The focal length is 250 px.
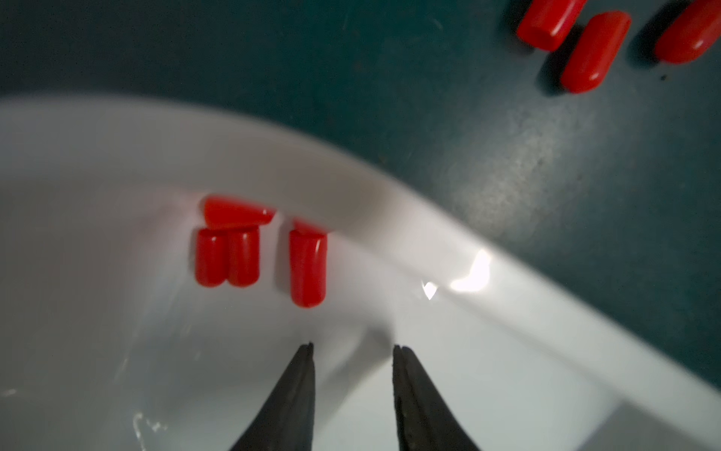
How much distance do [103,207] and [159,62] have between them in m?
0.05

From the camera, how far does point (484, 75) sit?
7.7 centimetres

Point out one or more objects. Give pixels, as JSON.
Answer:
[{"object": "storage box", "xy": [116, 129]}]

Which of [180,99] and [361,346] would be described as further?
[361,346]

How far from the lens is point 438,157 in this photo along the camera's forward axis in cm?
8.3

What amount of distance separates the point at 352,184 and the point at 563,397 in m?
0.13

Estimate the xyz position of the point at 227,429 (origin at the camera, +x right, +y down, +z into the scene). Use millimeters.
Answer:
(-54, 81, 105)

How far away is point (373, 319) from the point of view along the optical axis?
0.10 meters

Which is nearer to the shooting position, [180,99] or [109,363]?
[180,99]

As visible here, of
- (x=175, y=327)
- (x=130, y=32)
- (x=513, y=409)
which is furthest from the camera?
(x=513, y=409)

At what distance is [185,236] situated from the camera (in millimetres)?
83

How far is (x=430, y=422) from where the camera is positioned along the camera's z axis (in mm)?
60

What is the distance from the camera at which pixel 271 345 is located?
0.10 metres

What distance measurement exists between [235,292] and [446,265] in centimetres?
7.5

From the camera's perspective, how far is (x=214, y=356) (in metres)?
0.10

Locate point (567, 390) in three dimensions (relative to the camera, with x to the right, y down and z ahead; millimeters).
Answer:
(92, 70, 111)

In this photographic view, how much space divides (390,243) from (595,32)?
82mm

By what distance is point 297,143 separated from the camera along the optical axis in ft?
0.26
